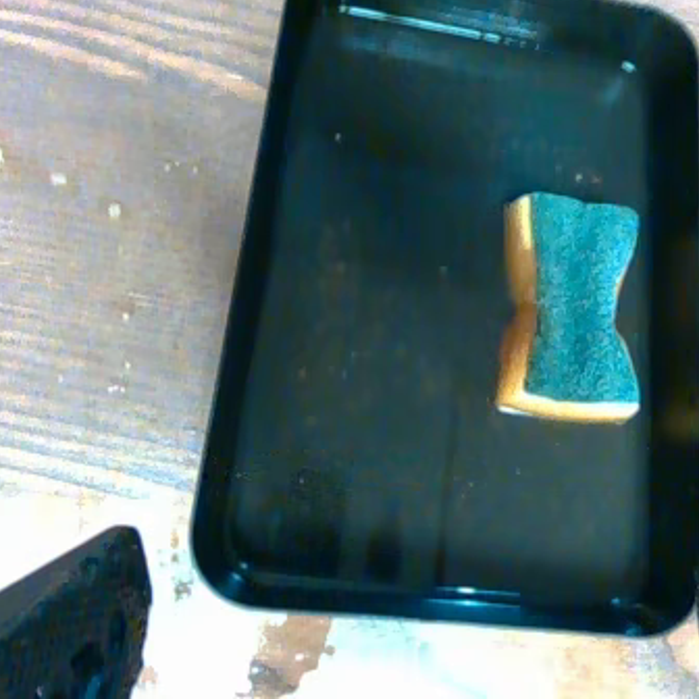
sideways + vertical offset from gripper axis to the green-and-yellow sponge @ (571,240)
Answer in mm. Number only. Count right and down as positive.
[61, 21]
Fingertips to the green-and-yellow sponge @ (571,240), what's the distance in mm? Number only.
211
